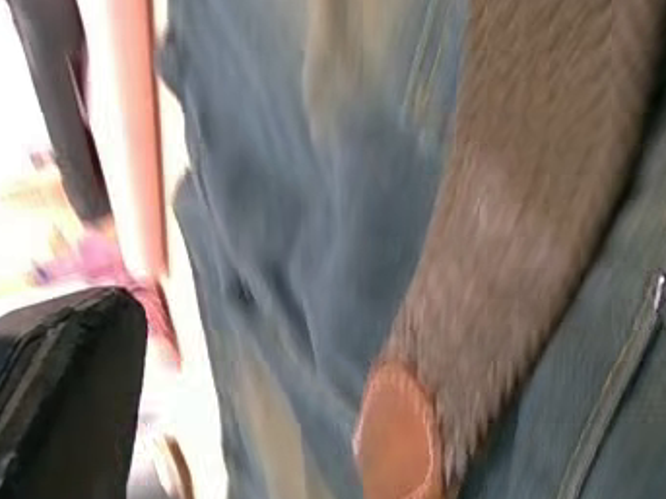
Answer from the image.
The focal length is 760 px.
Q: the depth at the spot at pixel (x=591, y=134)? Round it.
A: 4 inches.
Q: Verify: the spot at pixel (x=41, y=331) has smaller depth from the camera than the spot at pixel (x=340, y=30).
(1) Yes
(2) No
A: 1
Q: How much distance separates the camera from the spot at pixel (x=663, y=465)?
(1) 15 inches
(2) 4 inches
(3) 8 inches
A: 2
